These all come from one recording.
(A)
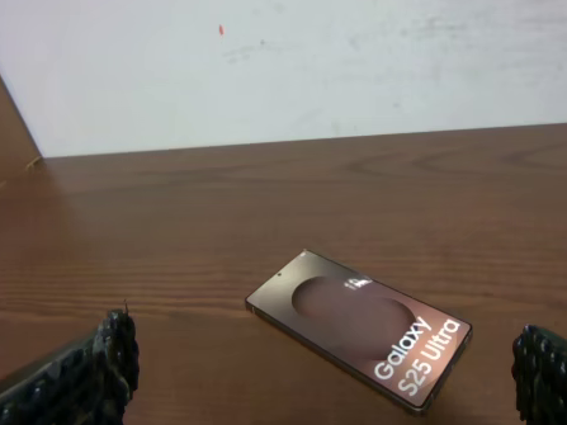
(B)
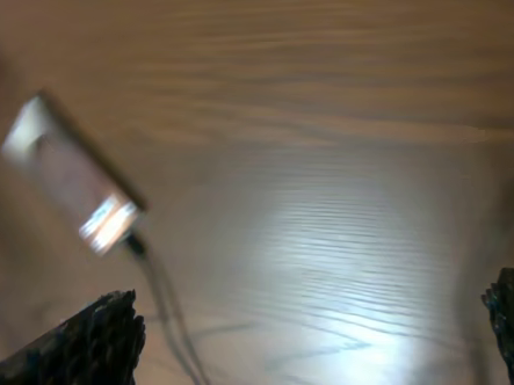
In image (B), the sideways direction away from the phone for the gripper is right.
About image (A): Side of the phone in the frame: right.
